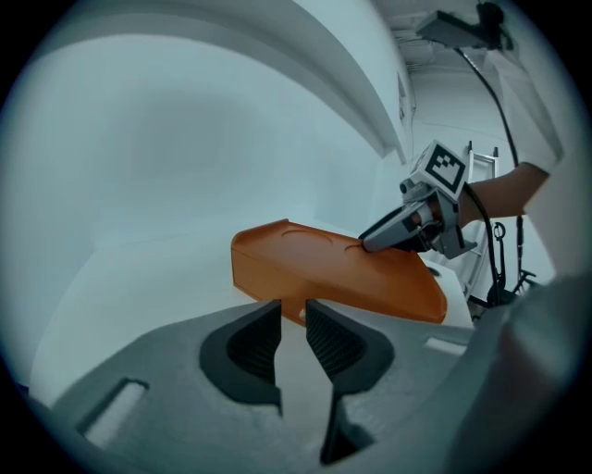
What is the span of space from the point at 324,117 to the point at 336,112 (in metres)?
0.112

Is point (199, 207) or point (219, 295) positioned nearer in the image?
point (219, 295)

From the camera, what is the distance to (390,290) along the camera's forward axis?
0.406 feet

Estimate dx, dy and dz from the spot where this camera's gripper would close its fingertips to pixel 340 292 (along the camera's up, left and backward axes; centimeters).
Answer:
(-0.2, -3.5, -1.6)

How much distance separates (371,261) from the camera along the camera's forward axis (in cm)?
17.2

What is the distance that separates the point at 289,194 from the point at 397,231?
17.26 inches

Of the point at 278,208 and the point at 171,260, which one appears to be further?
the point at 278,208

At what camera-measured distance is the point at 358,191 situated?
96.6cm

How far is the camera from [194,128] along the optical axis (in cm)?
25.5

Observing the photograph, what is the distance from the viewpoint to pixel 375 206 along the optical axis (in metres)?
1.329

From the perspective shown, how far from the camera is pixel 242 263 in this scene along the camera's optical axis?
6.84 inches

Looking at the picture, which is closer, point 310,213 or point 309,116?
point 309,116

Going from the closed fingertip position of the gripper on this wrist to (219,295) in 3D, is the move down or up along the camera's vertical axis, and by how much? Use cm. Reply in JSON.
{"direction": "down", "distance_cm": 4.9}

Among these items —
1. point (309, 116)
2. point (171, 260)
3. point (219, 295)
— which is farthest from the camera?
point (309, 116)

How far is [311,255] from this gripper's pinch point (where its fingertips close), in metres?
0.073

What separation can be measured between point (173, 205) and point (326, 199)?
25.67 inches

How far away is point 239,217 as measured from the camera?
43.7 cm

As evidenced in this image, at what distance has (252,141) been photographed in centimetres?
37.1

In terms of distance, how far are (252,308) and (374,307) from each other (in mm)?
108

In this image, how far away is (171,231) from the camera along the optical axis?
30.8 cm

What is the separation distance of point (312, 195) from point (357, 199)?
0.541m

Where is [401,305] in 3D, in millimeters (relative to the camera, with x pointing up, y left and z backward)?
(-68, -101, -107)

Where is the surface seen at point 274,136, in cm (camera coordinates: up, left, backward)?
(32.9, 7.3, -40.8)

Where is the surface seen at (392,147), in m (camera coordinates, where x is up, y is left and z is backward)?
(0.851, -0.938, -1.071)

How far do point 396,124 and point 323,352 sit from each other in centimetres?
138.2

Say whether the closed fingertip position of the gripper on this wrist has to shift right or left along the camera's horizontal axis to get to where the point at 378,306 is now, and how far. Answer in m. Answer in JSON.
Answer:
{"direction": "right", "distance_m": 0.070}

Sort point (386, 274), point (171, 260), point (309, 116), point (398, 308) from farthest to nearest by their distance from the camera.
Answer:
point (309, 116), point (171, 260), point (386, 274), point (398, 308)
